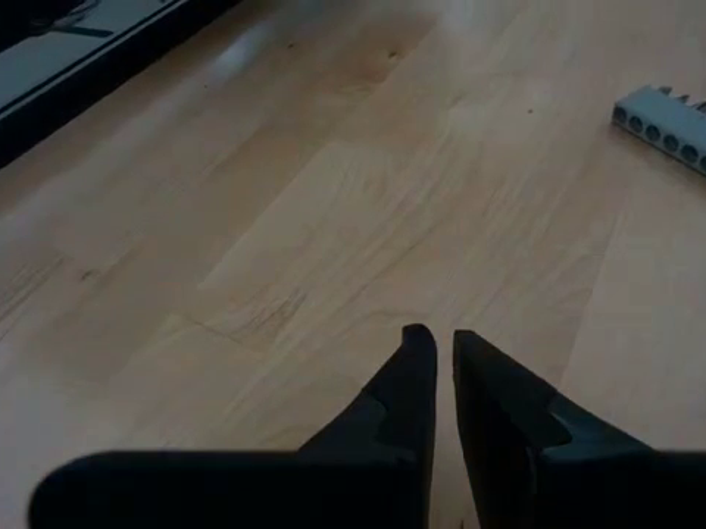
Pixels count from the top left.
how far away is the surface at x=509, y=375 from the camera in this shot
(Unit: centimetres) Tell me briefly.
The surface at x=509, y=375 has a depth from the camera of 7.7 centimetres.
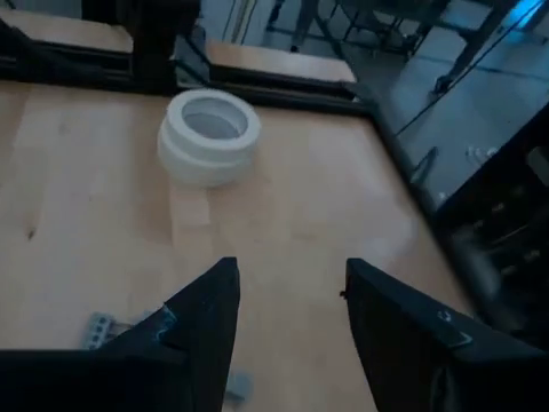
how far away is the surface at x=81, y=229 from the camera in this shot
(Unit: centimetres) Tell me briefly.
The surface at x=81, y=229 has a depth from the camera of 36.3 centimetres.
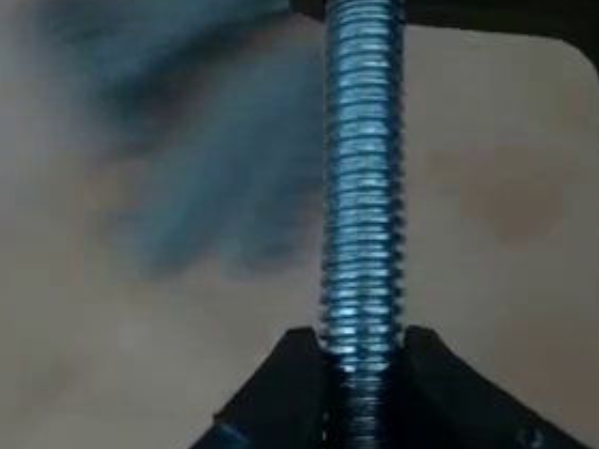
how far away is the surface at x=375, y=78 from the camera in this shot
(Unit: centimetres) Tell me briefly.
The surface at x=375, y=78 has a depth from the camera of 10.1 centimetres.
